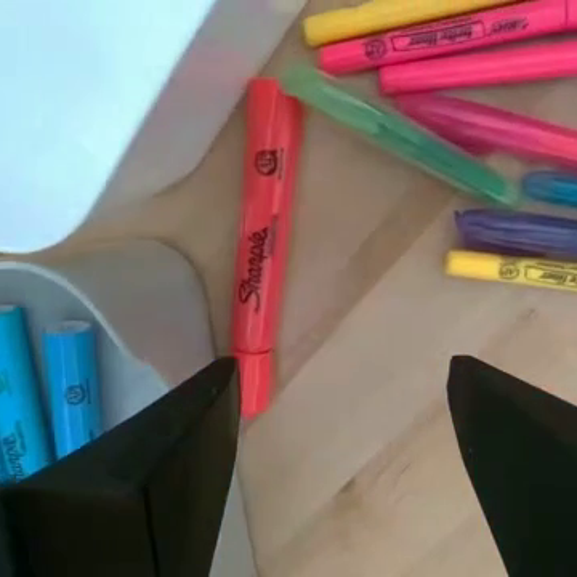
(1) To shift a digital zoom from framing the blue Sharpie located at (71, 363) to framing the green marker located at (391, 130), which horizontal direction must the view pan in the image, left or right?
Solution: right
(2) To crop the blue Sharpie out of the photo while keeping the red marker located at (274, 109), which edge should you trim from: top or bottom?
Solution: bottom
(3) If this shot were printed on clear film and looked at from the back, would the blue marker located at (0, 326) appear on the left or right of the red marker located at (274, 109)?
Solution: right
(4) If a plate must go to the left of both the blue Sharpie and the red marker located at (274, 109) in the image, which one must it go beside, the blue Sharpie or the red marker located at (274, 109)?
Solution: the blue Sharpie
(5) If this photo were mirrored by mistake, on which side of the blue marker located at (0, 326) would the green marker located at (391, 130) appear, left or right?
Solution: left
